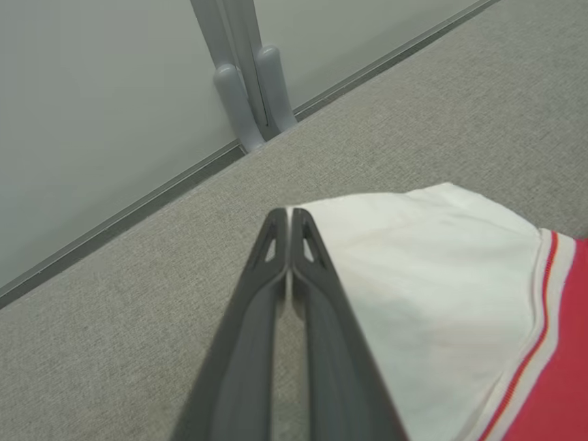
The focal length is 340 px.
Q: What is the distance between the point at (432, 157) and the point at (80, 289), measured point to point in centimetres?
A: 26.7
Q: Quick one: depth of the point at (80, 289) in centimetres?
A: 22.8
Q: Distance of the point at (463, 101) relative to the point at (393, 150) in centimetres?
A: 7.6
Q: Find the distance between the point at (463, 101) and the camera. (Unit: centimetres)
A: 26.3
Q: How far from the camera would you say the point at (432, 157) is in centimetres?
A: 24.0
